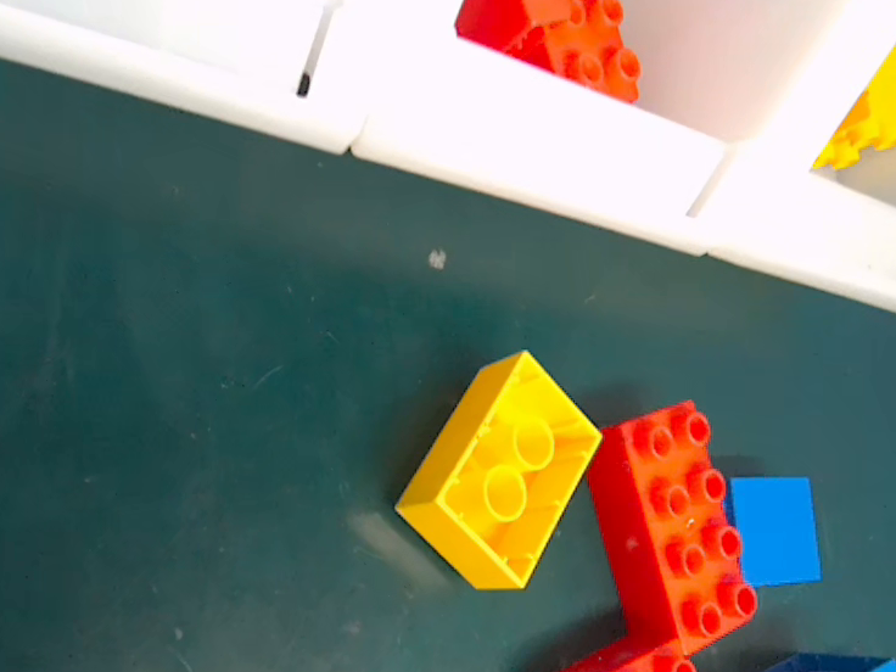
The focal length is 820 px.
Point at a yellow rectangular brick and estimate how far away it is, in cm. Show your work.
Location: (496, 472)
Edges: (450, 563), (559, 386)
Size in pixels = sqrt((559 - 450)**2 + (563 - 386)**2) = 208 px
Physical size ~ 5.2 cm
Distance from the camera = focal length * physical size / size in pixels = 820 * 5.2 / 208 = 20.5 cm
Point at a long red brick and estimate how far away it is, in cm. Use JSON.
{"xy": [668, 521], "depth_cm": 23.1}
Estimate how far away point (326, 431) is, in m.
0.204
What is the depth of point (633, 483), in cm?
22.9
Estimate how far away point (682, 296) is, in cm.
27.0
